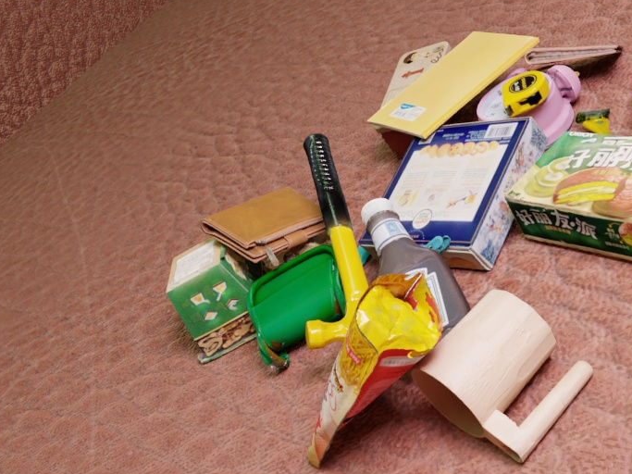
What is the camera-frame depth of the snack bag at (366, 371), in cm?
76.3
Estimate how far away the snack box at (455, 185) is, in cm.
98.4
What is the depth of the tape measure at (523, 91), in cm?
99.8
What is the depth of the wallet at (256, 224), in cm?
102.7
